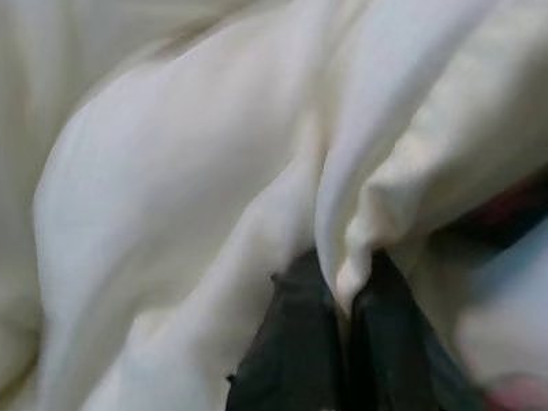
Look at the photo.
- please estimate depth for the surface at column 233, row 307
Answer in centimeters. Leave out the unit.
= 9.4
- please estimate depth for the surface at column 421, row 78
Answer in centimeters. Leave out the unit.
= 7.9
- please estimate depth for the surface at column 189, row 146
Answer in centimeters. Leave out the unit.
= 9.8
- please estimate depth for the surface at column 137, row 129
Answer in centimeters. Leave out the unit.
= 10.1
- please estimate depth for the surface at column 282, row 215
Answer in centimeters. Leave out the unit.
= 9.1
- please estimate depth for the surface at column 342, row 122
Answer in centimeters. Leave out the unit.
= 8.6
